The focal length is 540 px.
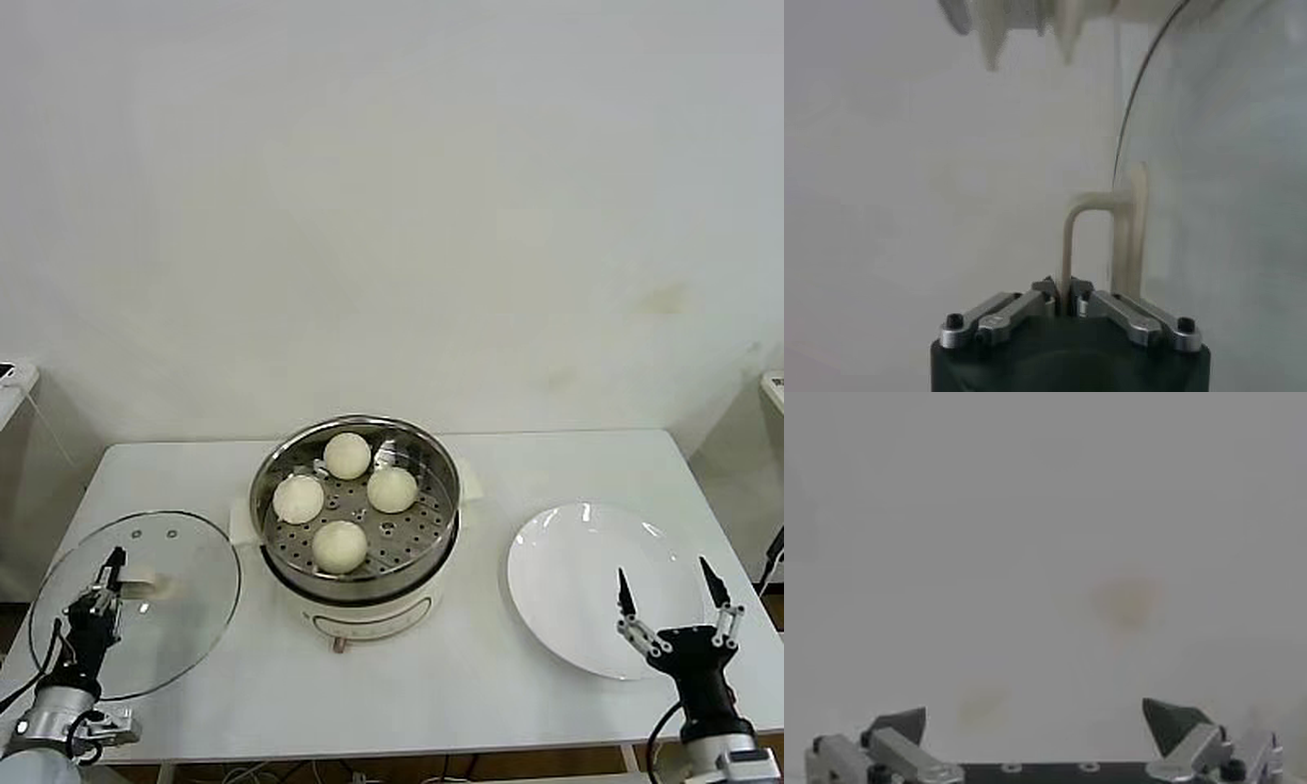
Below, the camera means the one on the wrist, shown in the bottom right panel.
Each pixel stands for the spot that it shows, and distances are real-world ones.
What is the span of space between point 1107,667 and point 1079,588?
4.36 inches

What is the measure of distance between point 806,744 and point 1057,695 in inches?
12.82

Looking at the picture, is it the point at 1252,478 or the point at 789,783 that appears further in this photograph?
the point at 1252,478

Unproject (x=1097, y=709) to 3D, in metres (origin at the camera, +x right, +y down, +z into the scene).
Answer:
(0.067, 0.160, 0.713)

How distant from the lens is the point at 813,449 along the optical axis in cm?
67.0

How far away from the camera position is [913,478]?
67.8 centimetres

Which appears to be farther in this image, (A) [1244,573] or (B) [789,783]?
(A) [1244,573]

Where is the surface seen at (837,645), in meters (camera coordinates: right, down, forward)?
(-0.266, 0.073, 0.673)

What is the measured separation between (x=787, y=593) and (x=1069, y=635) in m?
0.364

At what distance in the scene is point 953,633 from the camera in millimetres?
688

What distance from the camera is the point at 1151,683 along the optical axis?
71.9 centimetres

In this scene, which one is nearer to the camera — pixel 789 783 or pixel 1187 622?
pixel 789 783

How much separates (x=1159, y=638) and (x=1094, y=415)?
30.0 centimetres

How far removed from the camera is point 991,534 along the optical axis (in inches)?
27.05

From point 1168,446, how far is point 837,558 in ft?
1.467

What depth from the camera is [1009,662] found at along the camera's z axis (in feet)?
2.287

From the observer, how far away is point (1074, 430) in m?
0.692

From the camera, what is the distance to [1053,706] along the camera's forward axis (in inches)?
27.80

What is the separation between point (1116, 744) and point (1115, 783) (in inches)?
22.86

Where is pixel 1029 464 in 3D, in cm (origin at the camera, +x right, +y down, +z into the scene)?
(-2.2, -15.7, 68.8)

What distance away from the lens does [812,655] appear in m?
0.670
